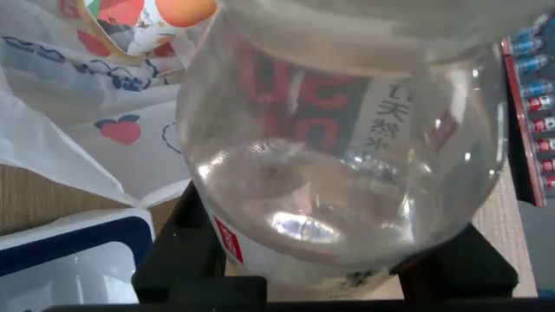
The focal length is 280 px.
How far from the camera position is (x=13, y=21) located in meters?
0.19

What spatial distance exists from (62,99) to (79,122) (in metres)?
0.02

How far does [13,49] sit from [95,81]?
53 millimetres

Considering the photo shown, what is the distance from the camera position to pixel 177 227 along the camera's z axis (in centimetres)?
8.2

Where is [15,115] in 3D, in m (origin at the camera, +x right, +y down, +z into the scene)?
(-0.145, -0.022, 0.154)

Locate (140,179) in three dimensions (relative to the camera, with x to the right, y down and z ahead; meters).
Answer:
(-0.105, 0.019, 0.217)

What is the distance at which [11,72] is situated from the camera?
0.590 ft

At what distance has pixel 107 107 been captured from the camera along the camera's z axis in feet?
0.77

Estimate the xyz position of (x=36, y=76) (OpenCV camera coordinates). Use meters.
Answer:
(-0.166, -0.055, 0.192)

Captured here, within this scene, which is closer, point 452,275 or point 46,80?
point 452,275

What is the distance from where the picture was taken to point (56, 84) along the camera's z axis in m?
0.20

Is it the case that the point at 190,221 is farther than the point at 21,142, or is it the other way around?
the point at 21,142

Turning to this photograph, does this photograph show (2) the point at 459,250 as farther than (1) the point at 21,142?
No

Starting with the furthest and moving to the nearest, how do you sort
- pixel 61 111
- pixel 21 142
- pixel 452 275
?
pixel 61 111
pixel 21 142
pixel 452 275

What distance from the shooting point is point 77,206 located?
0.21 meters

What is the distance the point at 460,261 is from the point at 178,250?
0.243 ft

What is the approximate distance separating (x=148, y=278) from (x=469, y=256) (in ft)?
0.27

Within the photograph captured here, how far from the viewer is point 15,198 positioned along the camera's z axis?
0.18m

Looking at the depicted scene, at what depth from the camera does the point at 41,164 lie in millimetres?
163

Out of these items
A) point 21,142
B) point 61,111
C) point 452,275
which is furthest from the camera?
point 61,111

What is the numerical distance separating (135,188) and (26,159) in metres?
0.07

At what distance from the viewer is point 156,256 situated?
0.07 metres
